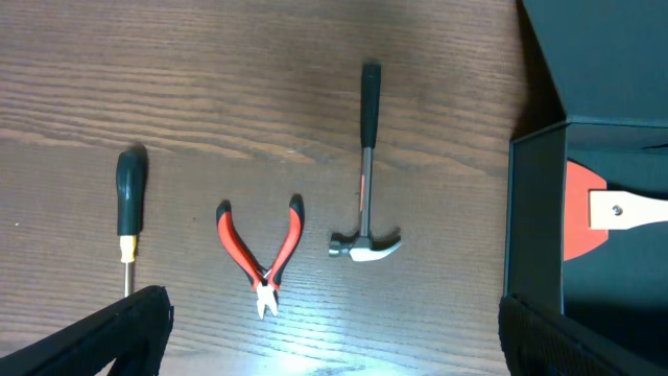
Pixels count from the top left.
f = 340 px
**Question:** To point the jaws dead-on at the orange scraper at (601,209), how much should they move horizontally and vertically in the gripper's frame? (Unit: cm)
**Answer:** right 23 cm, then down 7 cm

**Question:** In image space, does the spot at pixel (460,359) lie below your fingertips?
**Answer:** yes

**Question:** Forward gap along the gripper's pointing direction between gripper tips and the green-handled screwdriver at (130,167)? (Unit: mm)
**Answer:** 207 mm

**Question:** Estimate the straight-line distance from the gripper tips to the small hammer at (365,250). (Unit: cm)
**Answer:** 21 cm

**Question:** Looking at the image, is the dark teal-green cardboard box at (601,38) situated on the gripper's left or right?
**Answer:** right

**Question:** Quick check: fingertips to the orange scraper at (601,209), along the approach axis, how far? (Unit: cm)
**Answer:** 18 cm

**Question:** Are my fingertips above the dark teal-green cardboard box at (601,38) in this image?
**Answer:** no

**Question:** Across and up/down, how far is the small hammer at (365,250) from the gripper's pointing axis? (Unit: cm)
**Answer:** right 3 cm, then down 11 cm

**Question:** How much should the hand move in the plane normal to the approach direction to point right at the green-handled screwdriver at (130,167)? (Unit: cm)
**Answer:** left 18 cm, then down 4 cm

